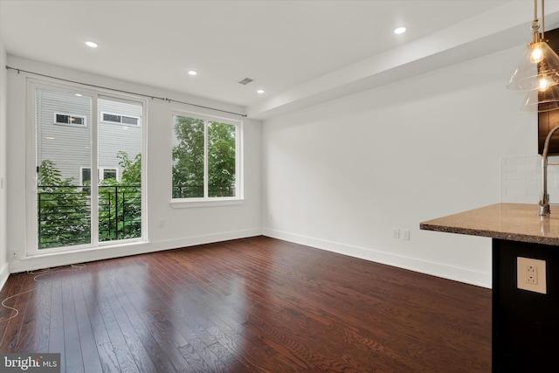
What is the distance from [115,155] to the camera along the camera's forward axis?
423 cm

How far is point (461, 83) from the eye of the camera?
10.2ft

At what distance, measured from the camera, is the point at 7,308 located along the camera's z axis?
242cm

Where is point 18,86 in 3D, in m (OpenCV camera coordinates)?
(-3.28, -1.26, 3.40)

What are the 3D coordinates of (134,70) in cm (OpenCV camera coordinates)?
(-205, -164, 382)

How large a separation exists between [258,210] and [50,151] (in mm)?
3629

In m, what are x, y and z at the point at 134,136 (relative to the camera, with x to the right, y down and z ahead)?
(-2.37, -0.81, 4.41)

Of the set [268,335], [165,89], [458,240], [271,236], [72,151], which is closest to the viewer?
[268,335]

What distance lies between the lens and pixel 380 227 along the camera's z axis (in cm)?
386

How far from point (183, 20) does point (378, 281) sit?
347 centimetres

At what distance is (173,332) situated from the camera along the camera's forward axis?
205 cm

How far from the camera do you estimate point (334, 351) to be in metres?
1.81

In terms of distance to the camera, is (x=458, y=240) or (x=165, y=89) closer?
(x=458, y=240)

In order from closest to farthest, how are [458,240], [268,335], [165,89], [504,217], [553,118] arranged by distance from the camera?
[504,217] < [268,335] < [553,118] < [458,240] < [165,89]

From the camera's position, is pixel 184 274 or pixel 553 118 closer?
pixel 553 118

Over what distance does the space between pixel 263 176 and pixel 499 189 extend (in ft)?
13.5

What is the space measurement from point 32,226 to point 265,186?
3805 millimetres

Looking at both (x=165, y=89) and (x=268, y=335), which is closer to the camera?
(x=268, y=335)

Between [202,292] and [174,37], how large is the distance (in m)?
2.76

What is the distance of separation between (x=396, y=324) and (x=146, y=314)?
2094 mm

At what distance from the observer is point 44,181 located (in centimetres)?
364

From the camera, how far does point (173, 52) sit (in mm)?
3314

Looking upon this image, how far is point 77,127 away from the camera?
12.8 feet
